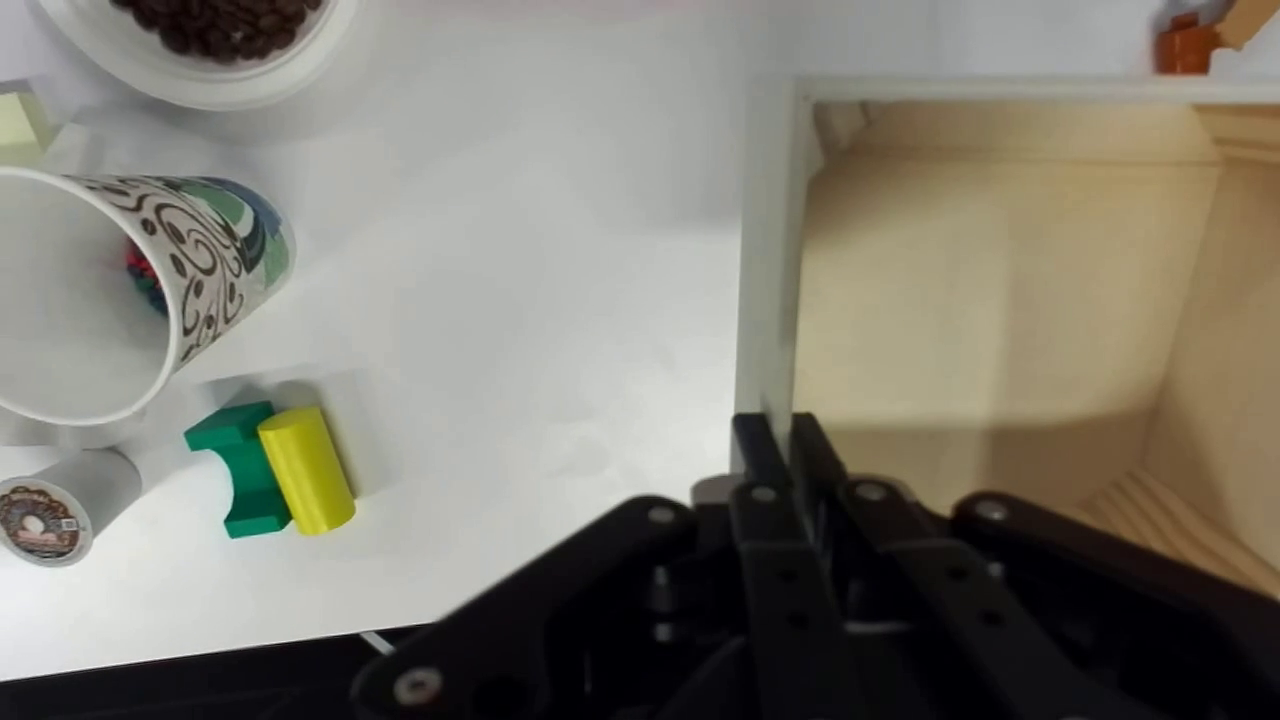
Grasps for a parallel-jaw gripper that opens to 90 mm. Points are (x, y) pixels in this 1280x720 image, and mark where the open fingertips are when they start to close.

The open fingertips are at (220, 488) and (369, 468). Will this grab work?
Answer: Yes

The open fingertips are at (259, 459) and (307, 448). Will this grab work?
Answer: No

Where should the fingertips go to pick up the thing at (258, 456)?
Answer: [[214, 475], [361, 448]]

